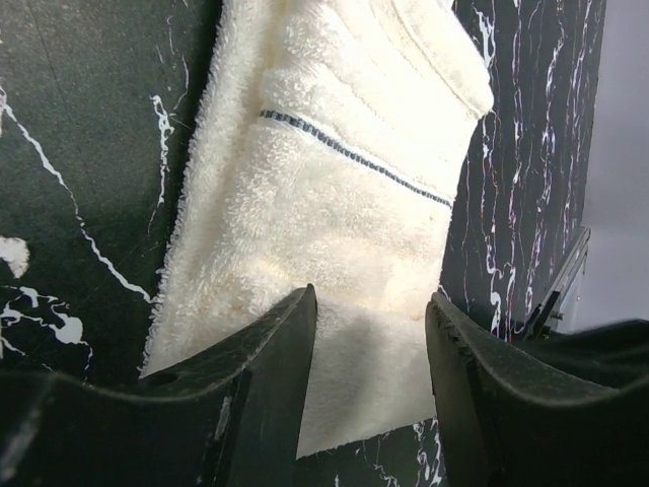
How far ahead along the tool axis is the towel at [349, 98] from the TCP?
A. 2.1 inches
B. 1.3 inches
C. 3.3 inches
A
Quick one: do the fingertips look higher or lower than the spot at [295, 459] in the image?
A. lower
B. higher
B
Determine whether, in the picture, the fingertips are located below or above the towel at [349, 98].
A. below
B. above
A
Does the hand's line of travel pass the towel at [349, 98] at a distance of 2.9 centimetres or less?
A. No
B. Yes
A
